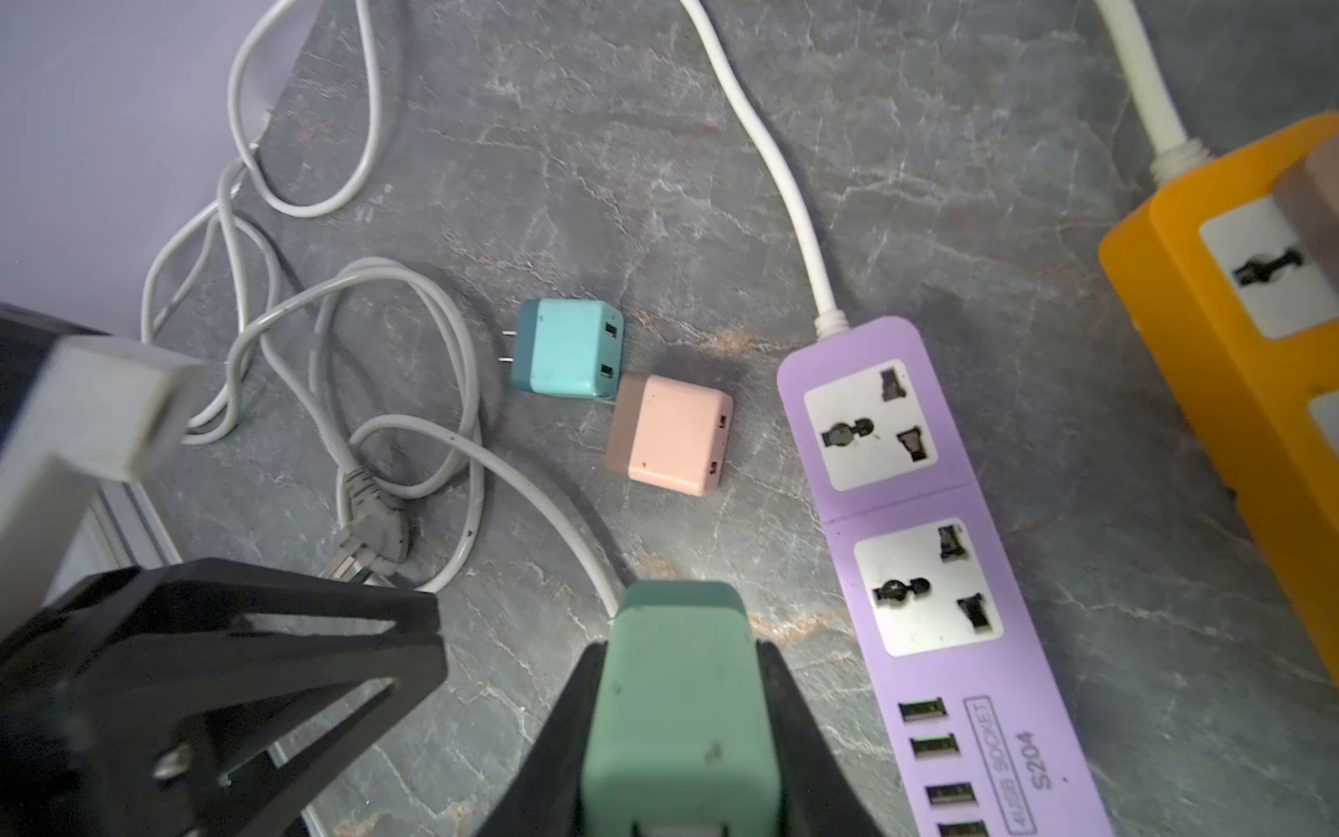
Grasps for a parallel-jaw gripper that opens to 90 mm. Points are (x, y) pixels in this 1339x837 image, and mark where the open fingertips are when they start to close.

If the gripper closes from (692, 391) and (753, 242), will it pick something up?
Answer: No

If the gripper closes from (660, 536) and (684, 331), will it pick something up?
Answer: Yes

